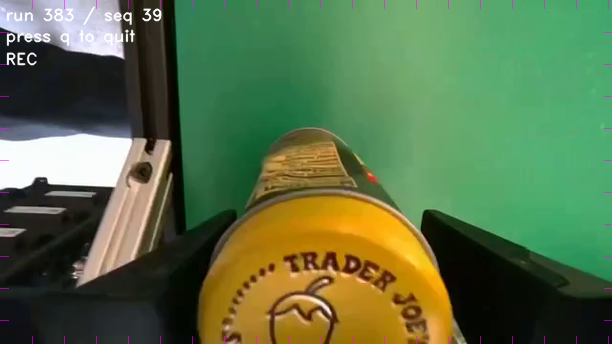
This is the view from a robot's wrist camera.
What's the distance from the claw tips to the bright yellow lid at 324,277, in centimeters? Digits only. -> 6
